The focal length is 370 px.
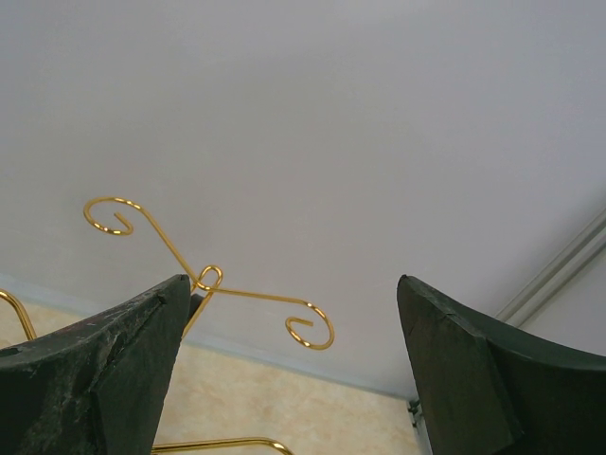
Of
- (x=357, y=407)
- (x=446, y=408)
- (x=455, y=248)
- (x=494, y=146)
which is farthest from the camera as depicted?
(x=357, y=407)

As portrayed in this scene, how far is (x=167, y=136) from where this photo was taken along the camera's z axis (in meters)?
0.444

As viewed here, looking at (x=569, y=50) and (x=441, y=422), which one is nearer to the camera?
(x=441, y=422)

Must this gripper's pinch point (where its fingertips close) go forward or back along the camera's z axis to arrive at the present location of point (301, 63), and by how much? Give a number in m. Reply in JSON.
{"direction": "forward", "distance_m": 0.257}

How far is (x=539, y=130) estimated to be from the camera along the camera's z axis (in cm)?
45.8

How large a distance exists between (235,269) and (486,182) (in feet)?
1.220

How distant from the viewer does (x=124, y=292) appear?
568 mm

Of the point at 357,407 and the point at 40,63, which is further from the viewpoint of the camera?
the point at 357,407

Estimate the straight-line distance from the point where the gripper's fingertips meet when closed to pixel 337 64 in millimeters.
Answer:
332

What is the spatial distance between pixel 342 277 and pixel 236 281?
0.162m

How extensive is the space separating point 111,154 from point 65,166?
6.2cm

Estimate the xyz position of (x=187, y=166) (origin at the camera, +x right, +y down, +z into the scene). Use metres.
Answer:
(-0.146, -0.081, 0.465)

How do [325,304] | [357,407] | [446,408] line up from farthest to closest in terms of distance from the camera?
[357,407]
[325,304]
[446,408]

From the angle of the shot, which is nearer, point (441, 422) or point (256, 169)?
point (441, 422)

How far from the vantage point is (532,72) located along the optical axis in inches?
16.54

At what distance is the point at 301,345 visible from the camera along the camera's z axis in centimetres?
63.6

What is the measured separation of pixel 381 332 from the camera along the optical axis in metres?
0.636

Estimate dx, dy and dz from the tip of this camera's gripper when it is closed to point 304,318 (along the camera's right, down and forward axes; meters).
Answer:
(0.006, 0.124, 0.462)

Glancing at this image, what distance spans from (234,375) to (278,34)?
19.14 inches

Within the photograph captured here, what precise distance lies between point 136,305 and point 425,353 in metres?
0.089

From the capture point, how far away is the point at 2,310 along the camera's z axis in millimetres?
505

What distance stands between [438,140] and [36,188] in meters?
0.516

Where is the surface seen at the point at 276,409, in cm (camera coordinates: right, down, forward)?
(-4.0, 27.8, 57.2)

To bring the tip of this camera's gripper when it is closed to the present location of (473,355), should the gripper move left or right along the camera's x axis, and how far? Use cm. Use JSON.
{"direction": "right", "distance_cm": 4.4}

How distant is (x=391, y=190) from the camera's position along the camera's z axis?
0.494 meters

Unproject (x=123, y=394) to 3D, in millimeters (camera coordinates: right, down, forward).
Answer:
(-45, 41, 92)

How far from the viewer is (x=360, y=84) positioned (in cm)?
42.0
